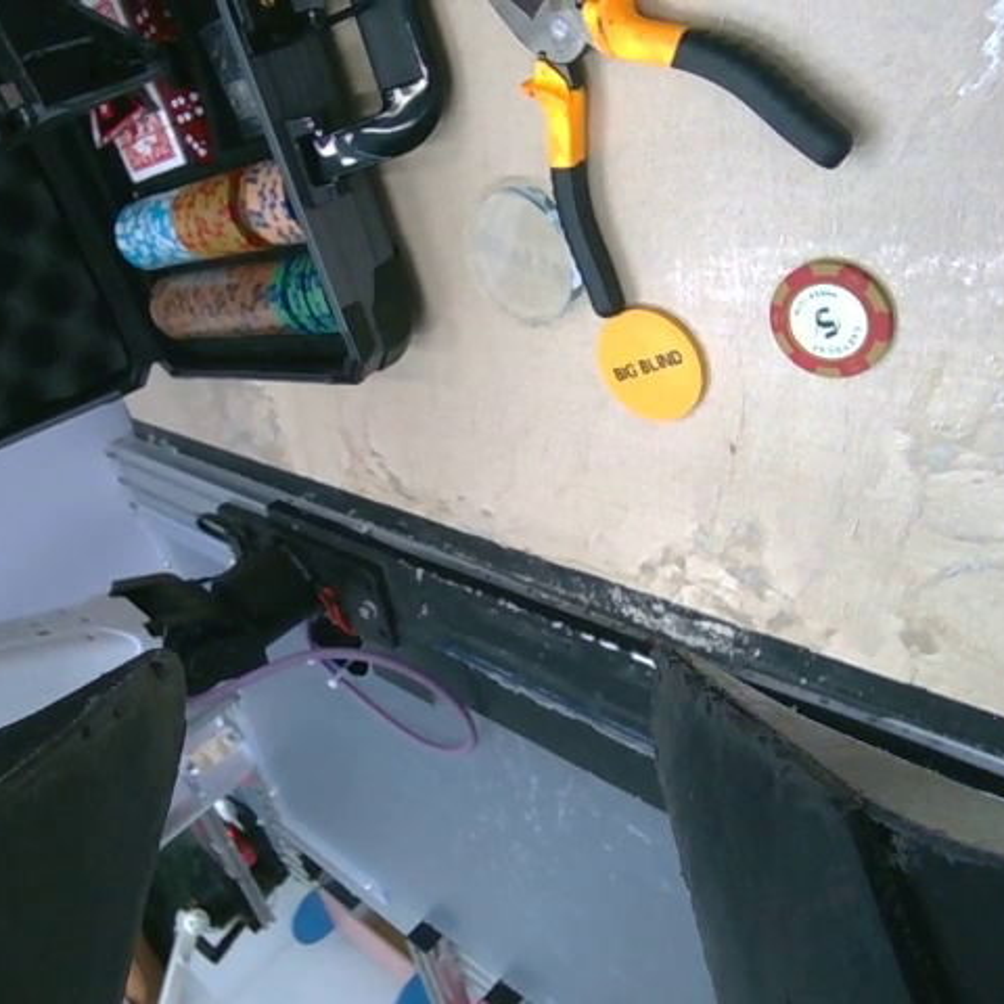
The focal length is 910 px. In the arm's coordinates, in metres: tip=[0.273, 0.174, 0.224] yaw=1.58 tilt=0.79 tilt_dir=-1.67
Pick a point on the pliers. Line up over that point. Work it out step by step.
Pliers: at (774, 93)
Going straight down, the gripper lands at: (941, 253)
Gap right in the picture ≈ -0.056 m
Gap up in the picture ≈ 0.036 m
Picture right, in the arm's axes = (cos(yaw), sin(yaw)) = (cos(1.58), sin(1.58)) = (-0.009, 1.000)
Picture up, in the arm's axes = (-sin(yaw), cos(yaw)) = (-1.000, -0.009)
Move = gap right × picture right + gap up × picture up = -0.056 × (-0.009, 1.000) + 0.036 × (-1.000, -0.009) = (-0.035, -0.056) m
New position = tip + move = (0.273, 0.174) + (-0.035, -0.056) = (0.238, 0.118) m
Distance to move = √((-0.035)² + (-0.056)²) = 0.066 m
Lined up before the move (within 0.02 m)? 0.066 ≥ 0.02, so no
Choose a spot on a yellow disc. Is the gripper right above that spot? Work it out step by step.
Yellow disc: at (651, 360)
Going straight down, the gripper lands at: (941, 253)
Gap right in the picture ≈ -0.086 m
Gap up in the picture ≈ -0.075 m
Picture right, in the arm's axes = (cos(yaw), sin(yaw)) = (cos(1.58), sin(1.58)) = (-0.009, 1.000)
Picture up, in the arm's axes = (-sin(yaw), cos(yaw)) = (-1.000, -0.009)
Move = gap right × picture right + gap up × picture up = -0.086 × (-0.009, 1.000) + (-0.075) × (-1.000, -0.009) = (0.076, -0.085) m
New position = tip + move = (0.273, 0.174) + (0.076, -0.085) = (0.349, 0.089) m
Distance to move = √(0.076² + (-0.085)²) = 0.114 m
Lined up (within 0.02 m)? 0.114 ≥ 0.02, so no
